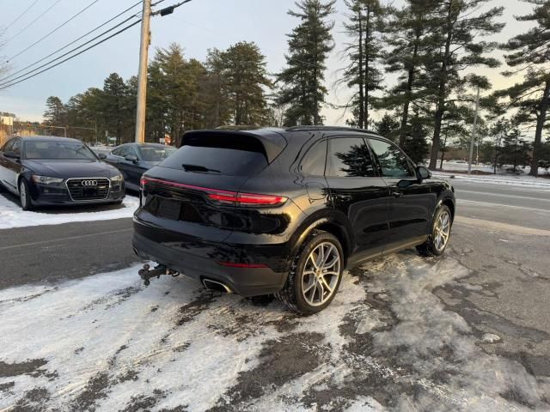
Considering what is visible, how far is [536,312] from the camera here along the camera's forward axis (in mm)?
3650

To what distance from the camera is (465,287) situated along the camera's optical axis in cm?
423

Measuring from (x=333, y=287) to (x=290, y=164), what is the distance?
123 cm

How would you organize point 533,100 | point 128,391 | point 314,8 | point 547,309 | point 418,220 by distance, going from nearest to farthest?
point 128,391
point 547,309
point 418,220
point 533,100
point 314,8

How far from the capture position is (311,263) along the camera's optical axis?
333 cm

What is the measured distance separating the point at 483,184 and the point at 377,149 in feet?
68.0

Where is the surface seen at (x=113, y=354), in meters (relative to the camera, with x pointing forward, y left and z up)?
(2.68, 1.12, -1.04)

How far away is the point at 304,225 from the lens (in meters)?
3.12

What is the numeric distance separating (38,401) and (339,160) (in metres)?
2.93

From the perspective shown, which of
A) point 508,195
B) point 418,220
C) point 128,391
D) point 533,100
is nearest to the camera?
point 128,391

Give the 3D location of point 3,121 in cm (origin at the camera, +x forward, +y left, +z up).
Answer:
(2639, 1854, 579)

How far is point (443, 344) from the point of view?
2996mm

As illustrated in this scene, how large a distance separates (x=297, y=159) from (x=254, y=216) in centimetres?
73

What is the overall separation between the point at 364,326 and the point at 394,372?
2.11ft

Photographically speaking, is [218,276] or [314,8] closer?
[218,276]

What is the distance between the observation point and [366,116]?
41969mm

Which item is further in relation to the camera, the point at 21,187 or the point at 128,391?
the point at 21,187

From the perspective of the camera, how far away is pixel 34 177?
7.21m

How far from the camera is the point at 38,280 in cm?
399

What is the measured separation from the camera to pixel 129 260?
15.6 feet

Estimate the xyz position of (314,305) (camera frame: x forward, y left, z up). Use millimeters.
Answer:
(3406, -353, -884)

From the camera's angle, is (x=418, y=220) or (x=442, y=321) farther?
(x=418, y=220)

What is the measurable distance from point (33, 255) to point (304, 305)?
3.60 meters
